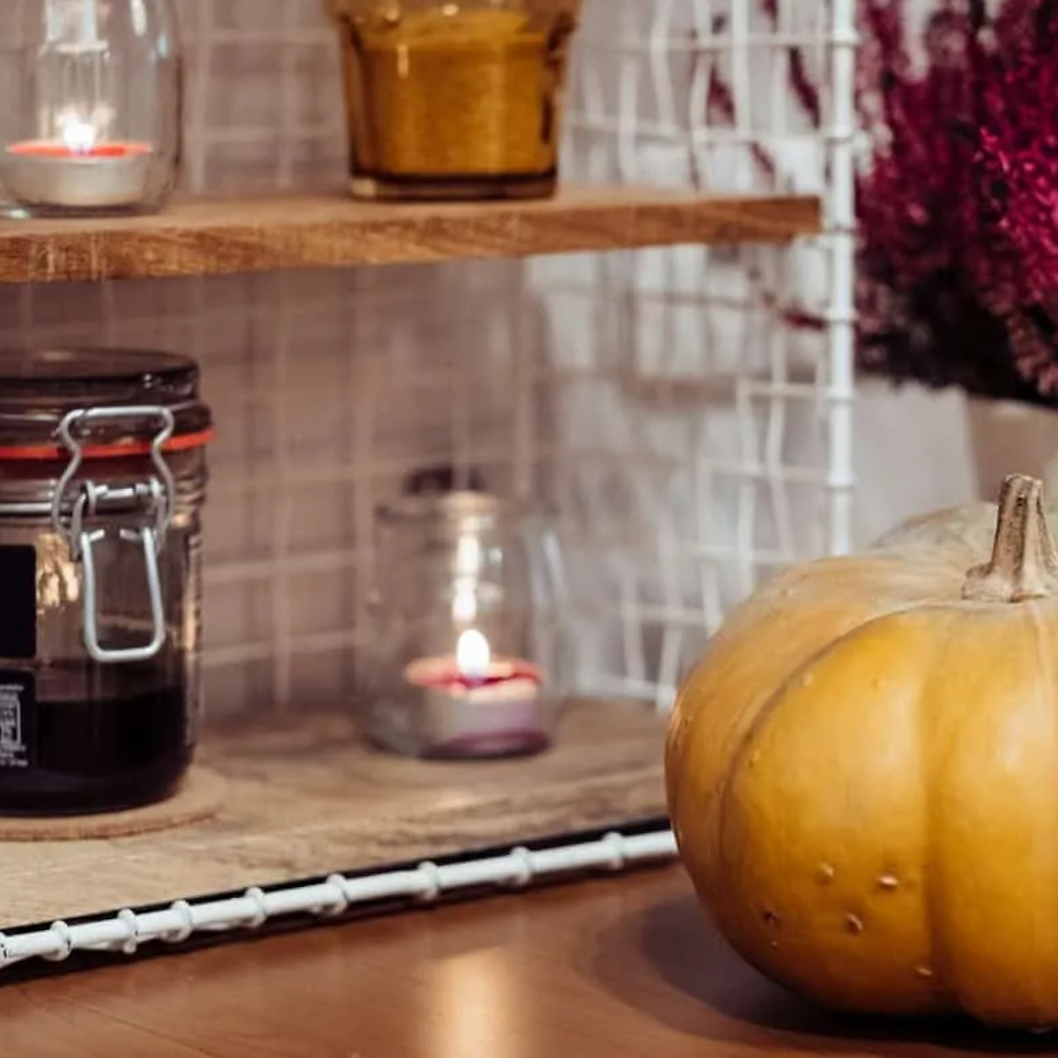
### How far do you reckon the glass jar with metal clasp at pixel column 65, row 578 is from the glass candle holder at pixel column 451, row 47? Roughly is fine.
21 centimeters

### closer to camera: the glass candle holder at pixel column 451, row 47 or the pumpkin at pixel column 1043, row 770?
the pumpkin

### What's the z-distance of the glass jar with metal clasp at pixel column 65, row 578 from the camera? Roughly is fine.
130 centimeters

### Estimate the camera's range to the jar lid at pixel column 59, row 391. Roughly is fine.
129 centimeters

